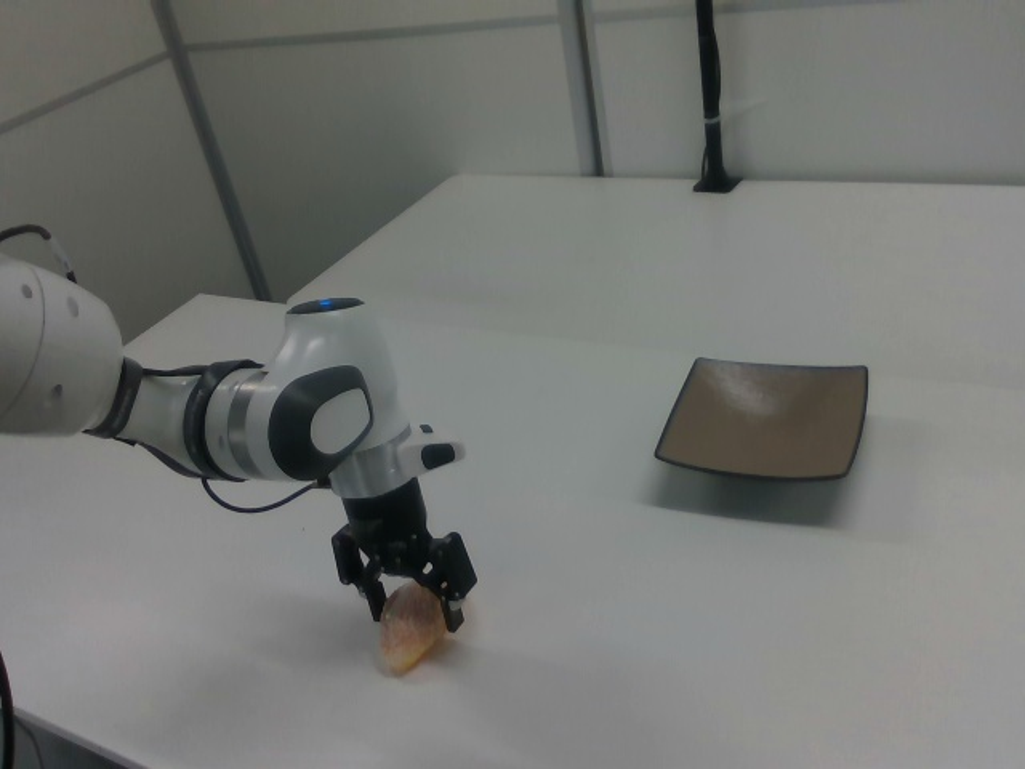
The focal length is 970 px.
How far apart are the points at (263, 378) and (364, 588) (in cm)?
29.2
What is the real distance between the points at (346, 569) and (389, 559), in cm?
6.2
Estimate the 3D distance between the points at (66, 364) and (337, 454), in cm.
25.8
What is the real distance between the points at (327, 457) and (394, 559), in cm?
18.2
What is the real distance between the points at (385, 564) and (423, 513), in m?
0.07
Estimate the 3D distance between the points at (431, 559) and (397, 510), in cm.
8.2
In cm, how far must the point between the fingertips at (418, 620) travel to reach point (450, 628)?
4.9
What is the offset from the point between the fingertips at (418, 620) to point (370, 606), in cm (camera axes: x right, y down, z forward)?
-5.0, -1.3, 0.7
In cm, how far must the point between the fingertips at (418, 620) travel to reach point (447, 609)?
5.7
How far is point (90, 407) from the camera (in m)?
0.62
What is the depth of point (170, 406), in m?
0.81
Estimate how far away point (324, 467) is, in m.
0.80
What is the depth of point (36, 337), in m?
0.57
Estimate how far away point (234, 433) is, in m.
0.78
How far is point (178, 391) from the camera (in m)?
0.82
